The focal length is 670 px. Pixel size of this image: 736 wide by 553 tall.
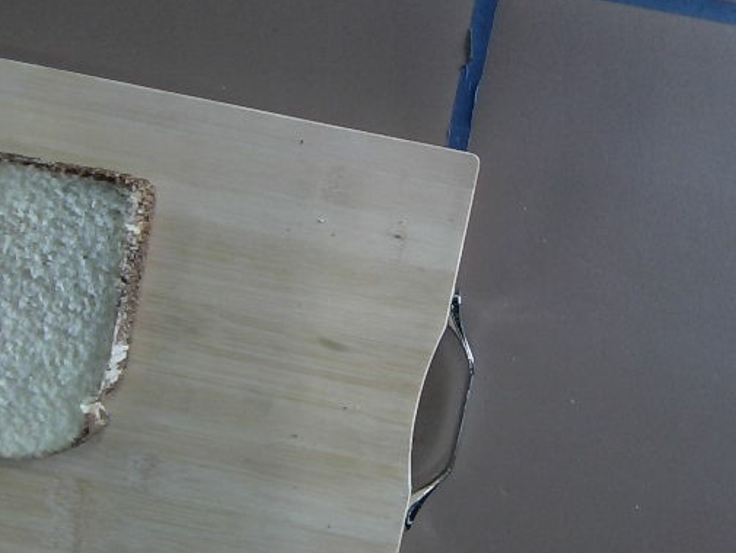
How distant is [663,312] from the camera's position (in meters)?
0.329

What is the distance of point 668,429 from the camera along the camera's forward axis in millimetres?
336

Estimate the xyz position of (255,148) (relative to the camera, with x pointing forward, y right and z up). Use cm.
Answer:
(31.5, -5.3, 6.0)

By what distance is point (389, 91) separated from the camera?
1.047ft

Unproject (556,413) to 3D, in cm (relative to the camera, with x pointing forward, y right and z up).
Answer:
(33.5, 9.3, -6.8)

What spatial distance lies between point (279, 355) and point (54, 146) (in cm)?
14.4

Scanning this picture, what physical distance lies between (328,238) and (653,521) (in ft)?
0.710

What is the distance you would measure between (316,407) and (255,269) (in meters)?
0.073

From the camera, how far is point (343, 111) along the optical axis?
1.052 ft

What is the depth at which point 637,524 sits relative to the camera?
341 mm

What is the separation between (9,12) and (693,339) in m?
0.366

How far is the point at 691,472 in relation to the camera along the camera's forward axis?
33.8 cm

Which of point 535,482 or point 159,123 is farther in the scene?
point 535,482

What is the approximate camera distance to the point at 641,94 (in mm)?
317

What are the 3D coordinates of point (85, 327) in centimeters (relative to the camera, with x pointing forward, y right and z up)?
(32.4, -13.5, -2.4)

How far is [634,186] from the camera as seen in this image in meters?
0.322

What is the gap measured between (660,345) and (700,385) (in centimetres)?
2.9

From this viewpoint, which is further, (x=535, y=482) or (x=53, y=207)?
(x=535, y=482)

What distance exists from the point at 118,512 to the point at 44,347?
0.088 meters

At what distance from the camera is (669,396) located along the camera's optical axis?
334 mm

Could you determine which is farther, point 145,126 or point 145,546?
point 145,546
